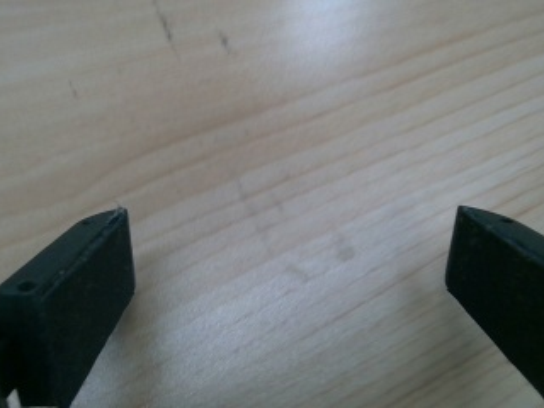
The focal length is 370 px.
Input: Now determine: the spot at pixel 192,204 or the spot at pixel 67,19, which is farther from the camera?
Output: spot at pixel 67,19
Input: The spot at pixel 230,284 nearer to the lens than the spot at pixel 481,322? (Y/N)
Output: N.
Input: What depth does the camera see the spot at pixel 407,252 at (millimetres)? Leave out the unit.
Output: 114
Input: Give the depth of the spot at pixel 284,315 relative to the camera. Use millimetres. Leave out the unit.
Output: 103
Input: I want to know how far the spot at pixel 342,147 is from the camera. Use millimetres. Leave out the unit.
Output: 132
